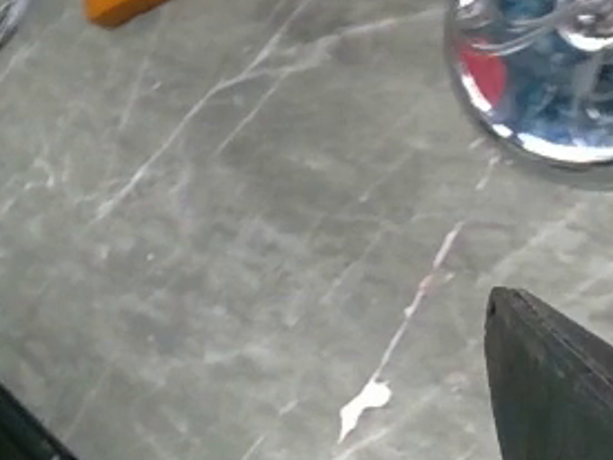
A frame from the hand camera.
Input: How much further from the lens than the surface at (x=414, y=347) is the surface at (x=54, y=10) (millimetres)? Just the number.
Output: 152
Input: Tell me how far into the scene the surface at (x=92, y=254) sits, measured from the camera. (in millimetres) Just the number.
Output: 556
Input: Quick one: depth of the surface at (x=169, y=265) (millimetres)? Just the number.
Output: 527
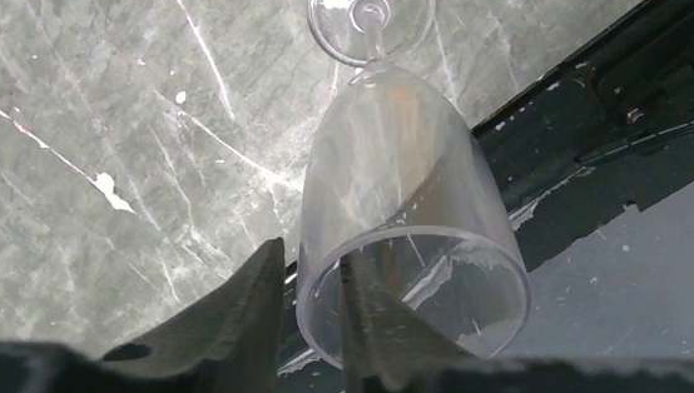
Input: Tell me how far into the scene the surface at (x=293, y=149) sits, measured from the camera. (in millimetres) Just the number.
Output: 336
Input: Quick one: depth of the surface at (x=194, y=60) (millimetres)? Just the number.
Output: 303
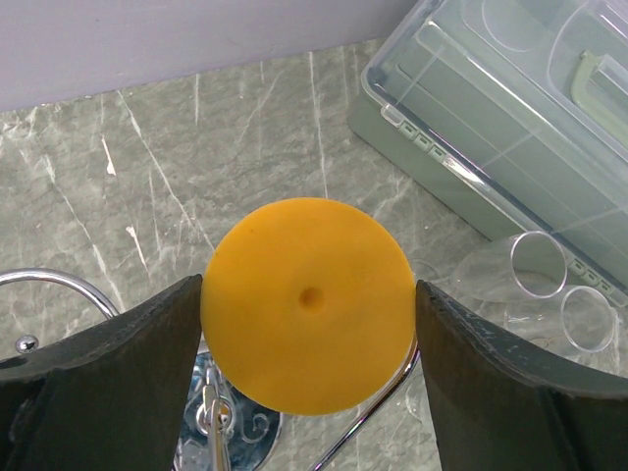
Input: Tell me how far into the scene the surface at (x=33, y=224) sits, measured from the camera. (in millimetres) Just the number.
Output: 444
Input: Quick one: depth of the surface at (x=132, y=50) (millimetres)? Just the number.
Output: 449
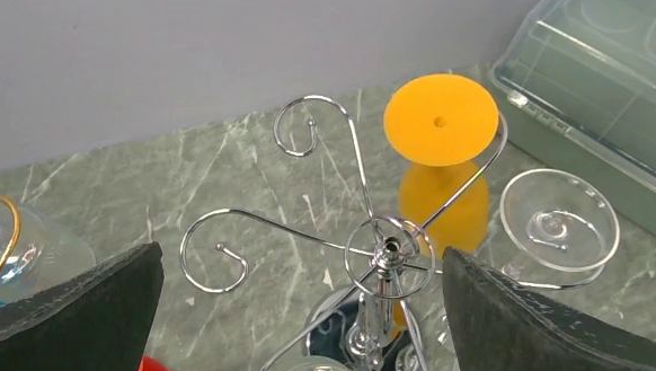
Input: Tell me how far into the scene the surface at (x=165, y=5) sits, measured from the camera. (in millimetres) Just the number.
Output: 568
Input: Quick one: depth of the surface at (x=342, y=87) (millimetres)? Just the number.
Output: 768
